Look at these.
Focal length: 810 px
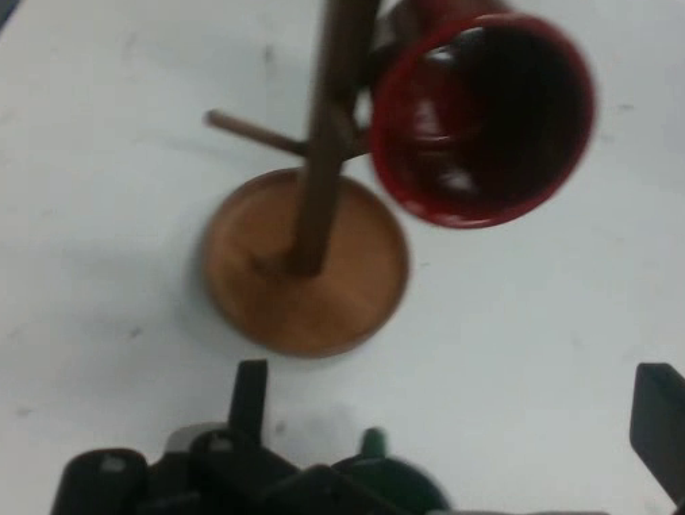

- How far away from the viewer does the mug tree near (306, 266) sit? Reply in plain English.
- The z-distance from the camera to the mug tree near (306, 266) is 56.6 cm.
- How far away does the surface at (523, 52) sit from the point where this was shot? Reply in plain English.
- Seen from the camera, the surface at (523, 52) lies at a depth of 39.7 cm.
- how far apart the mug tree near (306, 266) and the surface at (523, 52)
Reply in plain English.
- Between the mug tree near (306, 266) and the surface at (523, 52), the distance is 22.9 cm.
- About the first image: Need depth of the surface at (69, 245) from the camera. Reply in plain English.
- The camera sees the surface at (69, 245) at a depth of 57.8 cm.
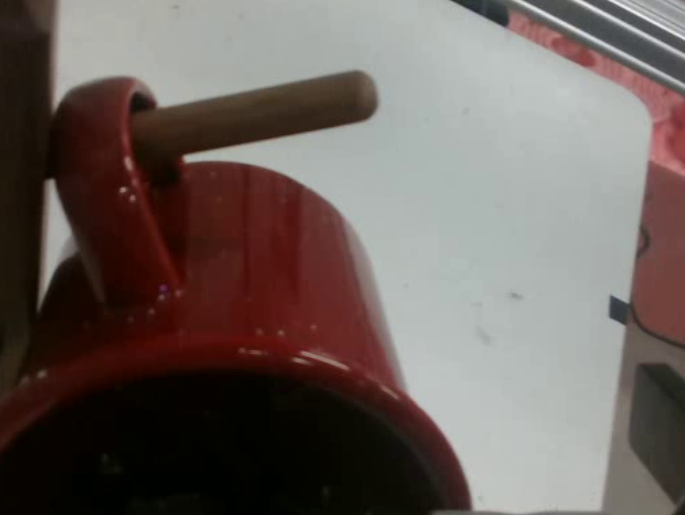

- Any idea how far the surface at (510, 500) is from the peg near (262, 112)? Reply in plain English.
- The estimated distance from the peg near (262, 112) to the surface at (510, 500) is 36.8 cm.
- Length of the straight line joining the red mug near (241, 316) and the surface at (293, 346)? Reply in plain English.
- Going straight from the red mug near (241, 316) to the surface at (293, 346) covers 1.1 cm.
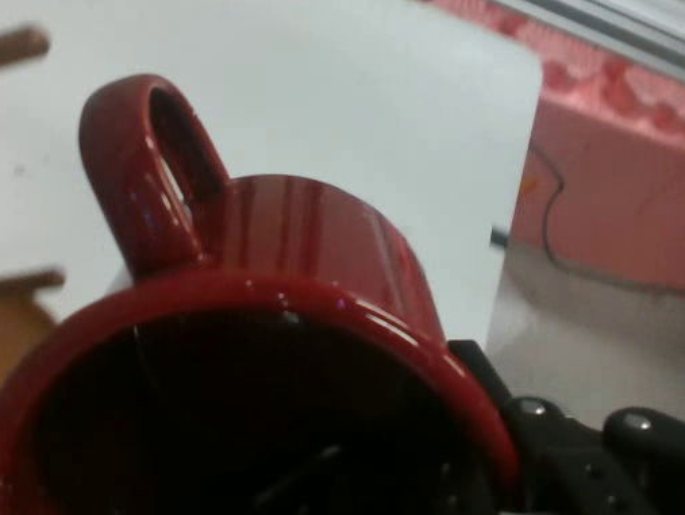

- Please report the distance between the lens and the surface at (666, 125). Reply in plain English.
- From where the picture was taken, the surface at (666, 125) is about 108.9 cm away.
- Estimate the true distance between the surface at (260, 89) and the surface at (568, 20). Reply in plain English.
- The distance separating the surface at (260, 89) and the surface at (568, 20) is roughly 45.5 cm.
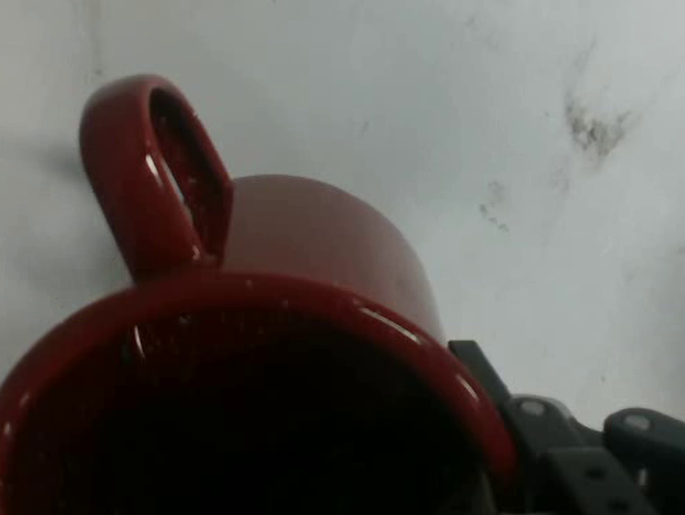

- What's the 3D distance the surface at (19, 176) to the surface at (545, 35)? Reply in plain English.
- The segment joining the surface at (19, 176) and the surface at (545, 35) has a length of 16.3 cm.
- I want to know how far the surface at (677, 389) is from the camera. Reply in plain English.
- The depth of the surface at (677, 389) is 26.3 cm.
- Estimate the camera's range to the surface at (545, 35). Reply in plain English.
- The distance from the camera to the surface at (545, 35) is 24.4 cm.
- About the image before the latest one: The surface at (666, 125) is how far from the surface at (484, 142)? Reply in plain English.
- The straight-line distance between the surface at (484, 142) and the surface at (666, 125) is 54.6 cm.
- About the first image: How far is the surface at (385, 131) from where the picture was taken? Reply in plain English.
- The estimated depth of the surface at (385, 131) from the camera is 36.4 cm.
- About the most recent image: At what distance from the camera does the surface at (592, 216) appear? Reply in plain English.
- The surface at (592, 216) lies at roughly 25.3 cm from the camera.
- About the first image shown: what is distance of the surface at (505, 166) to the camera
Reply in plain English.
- The distance between the lens and the surface at (505, 166) is 41.5 cm.
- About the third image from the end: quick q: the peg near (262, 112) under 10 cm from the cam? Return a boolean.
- False
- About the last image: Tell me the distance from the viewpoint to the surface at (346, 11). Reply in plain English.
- The distance from the camera to the surface at (346, 11) is 24.1 cm.
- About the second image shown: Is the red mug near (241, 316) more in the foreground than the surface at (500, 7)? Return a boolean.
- True
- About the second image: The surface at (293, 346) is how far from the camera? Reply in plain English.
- The distance between the lens and the surface at (293, 346) is 13.7 cm.
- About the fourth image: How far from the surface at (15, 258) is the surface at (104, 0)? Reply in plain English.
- A string stretched from the surface at (104, 0) to the surface at (15, 258) would measure 8.2 cm.
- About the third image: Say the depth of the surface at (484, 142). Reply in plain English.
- The surface at (484, 142) lies at roughly 64.8 cm from the camera.
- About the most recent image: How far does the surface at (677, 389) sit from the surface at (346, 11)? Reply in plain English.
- The real-world distance between the surface at (346, 11) and the surface at (677, 389) is approximately 15.5 cm.
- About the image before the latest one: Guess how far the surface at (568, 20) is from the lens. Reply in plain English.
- The distance from the camera to the surface at (568, 20) comes out to 91.5 cm.
